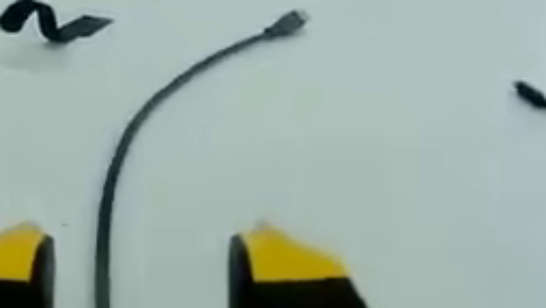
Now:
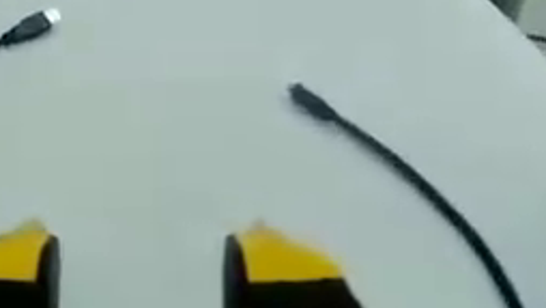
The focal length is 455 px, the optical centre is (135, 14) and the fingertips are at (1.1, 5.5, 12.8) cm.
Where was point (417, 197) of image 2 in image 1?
out of view
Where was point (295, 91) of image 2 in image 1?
[520, 88]
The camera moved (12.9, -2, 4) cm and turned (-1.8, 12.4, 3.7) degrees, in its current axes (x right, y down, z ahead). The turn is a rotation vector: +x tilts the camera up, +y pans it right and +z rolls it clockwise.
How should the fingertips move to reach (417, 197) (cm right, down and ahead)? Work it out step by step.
Same point in image 1: out of view, so can't triangulate
Estimated depth ≈ 18.0 cm
Right of the camera ≈ 13.9 cm
Down from the camera ≈ 9.0 cm
Offset = (right, down, depth) - fingertips = (13.9, 9.0, 18.0) - (1.1, 5.5, 12.8) = (12.8, 3.5, 5.2) cm
Would closing now pinch that exact spot? no
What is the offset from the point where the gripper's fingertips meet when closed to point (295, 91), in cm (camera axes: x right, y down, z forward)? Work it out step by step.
Same point in image 1: (520, 88)
Lens distortion: too large to triangulate
Estimated depth ≈ 26.3 cm
Right of the camera ≈ 9.8 cm
Down from the camera ≈ 4.7 cm
Offset = (right, down, depth) - fingertips = (9.8, 4.7, 26.3) - (1.1, 5.5, 12.8) = (8.7, -0.8, 13.5) cm
Would closing now pinch that exact spot? no
